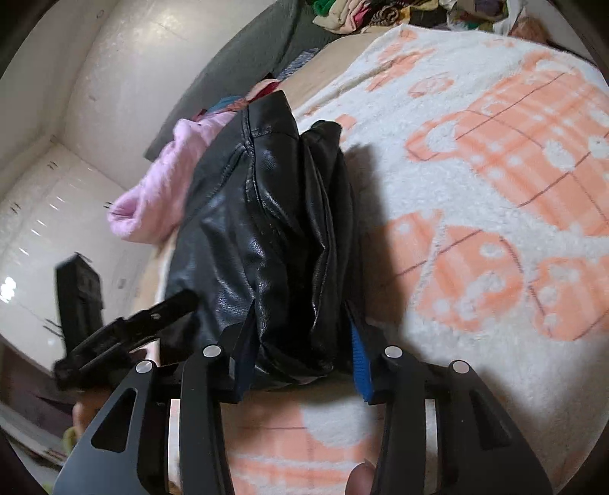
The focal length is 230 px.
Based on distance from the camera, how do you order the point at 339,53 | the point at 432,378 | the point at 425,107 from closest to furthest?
1. the point at 432,378
2. the point at 425,107
3. the point at 339,53

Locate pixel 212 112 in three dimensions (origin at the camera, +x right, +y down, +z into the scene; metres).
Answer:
(-0.568, -0.861, 1.199)

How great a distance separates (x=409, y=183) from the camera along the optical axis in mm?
165

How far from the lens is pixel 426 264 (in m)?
0.12

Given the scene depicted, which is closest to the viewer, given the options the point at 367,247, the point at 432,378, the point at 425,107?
the point at 432,378

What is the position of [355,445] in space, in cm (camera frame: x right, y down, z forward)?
(3.0, 11.3, 9.7)

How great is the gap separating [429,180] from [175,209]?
115.7 cm

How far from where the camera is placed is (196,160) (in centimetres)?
98.6

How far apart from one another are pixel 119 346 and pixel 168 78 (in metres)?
2.49

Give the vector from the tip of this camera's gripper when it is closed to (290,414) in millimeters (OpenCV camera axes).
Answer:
(-10, 82, 9)

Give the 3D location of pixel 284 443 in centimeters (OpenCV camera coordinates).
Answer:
(-1.4, 14.0, 12.5)

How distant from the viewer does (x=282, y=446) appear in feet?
0.41

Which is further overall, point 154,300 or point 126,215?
point 126,215

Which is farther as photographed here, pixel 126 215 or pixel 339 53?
pixel 126 215

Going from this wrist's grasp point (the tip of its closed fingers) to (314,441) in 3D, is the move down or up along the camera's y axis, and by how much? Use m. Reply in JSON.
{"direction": "down", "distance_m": 0.088}

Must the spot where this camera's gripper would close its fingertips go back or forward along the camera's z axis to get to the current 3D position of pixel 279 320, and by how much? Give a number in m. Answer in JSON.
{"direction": "back", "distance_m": 0.024}

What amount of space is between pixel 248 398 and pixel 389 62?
21.61 inches

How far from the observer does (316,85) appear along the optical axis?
594mm

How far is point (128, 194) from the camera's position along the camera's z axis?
106.7 centimetres

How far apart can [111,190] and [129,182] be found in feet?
0.97

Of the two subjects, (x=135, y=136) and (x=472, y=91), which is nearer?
(x=472, y=91)

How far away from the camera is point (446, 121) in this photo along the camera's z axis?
0.16 metres

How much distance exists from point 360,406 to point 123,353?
163 mm

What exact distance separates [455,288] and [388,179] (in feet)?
0.38

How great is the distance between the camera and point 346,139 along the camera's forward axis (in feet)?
0.90

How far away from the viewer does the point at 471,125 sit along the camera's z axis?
0.455ft

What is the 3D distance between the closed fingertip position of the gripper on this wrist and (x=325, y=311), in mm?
23
